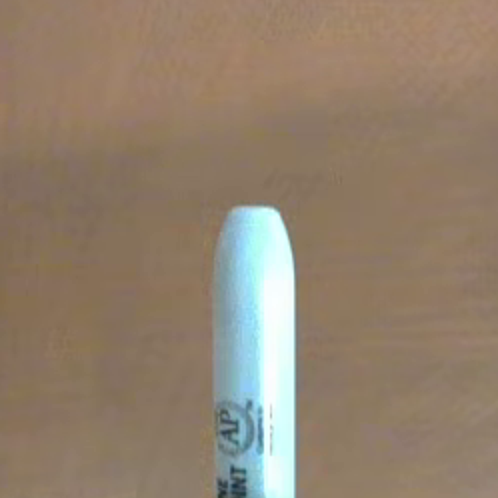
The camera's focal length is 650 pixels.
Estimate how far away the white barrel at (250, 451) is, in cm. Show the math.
Real span ≈ 1.0 cm
Edge pixels: (217, 451), (293, 451)
Span in the image = 293 - 217 = 76 px
Depth = focal length · real span / span in the image = 650 · 1.0 / 76 = 8.6 cm
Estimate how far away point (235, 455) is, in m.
0.086
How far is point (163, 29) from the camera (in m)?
0.272
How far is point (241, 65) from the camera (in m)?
0.268
